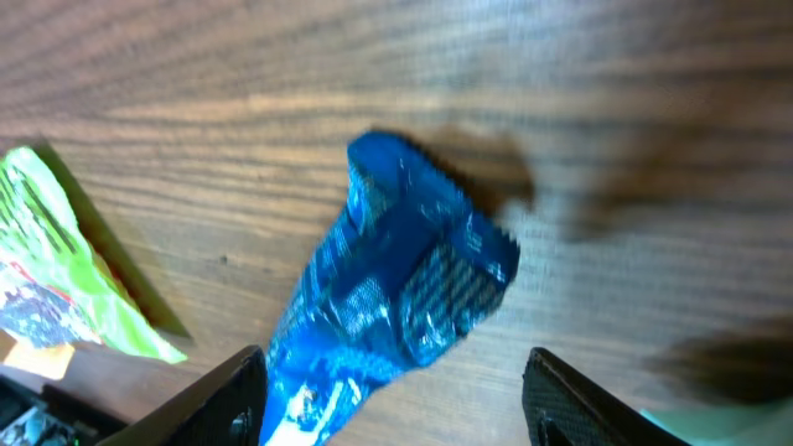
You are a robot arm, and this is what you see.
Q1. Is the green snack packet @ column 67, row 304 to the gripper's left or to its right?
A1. It's left for the green snack packet @ column 67, row 304.

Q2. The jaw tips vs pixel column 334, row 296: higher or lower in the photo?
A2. In the photo, the jaw tips appear lower than pixel column 334, row 296.

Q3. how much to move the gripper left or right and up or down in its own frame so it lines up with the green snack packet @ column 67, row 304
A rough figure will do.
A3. Move the gripper 21 centimetres to the left and 8 centimetres down.

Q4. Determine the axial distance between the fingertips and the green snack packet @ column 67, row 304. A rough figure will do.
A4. 13 centimetres ahead.

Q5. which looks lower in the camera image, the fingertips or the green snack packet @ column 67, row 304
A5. In the camera image, the fingertips appear lower than the green snack packet @ column 67, row 304.

